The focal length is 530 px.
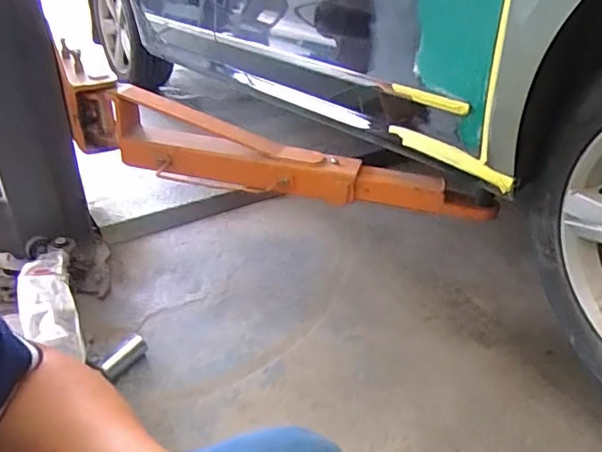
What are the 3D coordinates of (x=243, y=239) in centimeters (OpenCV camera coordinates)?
(-14.7, 3.4, 134.8)

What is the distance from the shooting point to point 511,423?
0.987m

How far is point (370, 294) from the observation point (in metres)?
1.258

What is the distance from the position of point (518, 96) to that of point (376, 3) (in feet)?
0.906

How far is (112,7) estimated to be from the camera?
162.3 centimetres

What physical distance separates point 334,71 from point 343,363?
1.943 feet

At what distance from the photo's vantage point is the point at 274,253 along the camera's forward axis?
1.320 meters

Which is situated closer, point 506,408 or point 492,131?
point 492,131

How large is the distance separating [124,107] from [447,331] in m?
0.839

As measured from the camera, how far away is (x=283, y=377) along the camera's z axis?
40.34 inches

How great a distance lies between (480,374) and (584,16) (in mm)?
693

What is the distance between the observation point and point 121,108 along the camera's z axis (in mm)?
1101

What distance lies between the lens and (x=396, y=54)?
0.921 m

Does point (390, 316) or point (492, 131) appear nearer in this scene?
point (492, 131)

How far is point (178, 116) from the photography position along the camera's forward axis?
107.0cm

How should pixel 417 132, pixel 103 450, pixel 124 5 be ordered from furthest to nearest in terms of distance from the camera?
pixel 124 5, pixel 417 132, pixel 103 450

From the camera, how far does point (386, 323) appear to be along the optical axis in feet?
3.895

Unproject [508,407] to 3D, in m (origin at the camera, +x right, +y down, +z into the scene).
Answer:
(0.398, 0.347, 1.013)

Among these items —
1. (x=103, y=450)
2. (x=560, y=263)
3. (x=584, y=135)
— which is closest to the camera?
(x=103, y=450)

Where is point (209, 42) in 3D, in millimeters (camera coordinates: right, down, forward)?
(-217, -434, 1250)

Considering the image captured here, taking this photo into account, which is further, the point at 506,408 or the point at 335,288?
the point at 335,288

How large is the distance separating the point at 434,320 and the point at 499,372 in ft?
0.570

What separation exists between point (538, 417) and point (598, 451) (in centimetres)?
10.8
